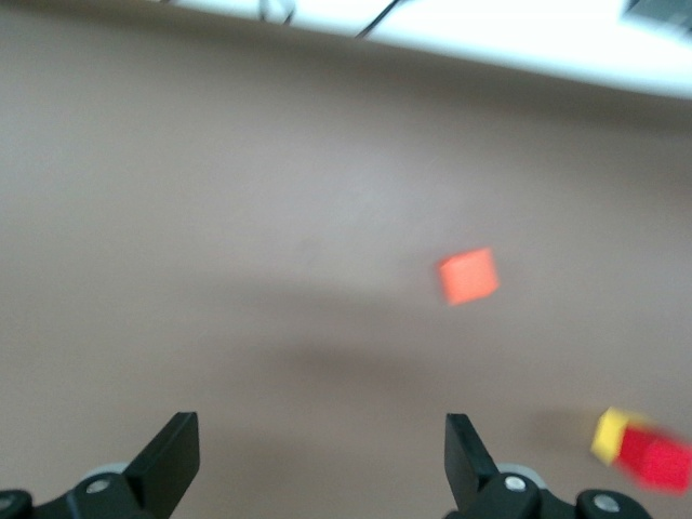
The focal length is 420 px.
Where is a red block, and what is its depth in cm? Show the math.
Location: (655, 461)
Endpoints: (647, 489), (664, 433)
Span in the image = sqrt((664 - 647)^2 + (489 - 433)^2) = 59 px
Actual span ≈ 6.5 cm
Depth = focal length * actual span / span in the image = 420 * 6.5 / 59 = 46.3 cm
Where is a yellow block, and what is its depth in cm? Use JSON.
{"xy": [610, 435], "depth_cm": 50.8}
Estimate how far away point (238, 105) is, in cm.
51.9
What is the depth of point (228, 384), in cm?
54.2
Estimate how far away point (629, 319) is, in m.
0.526
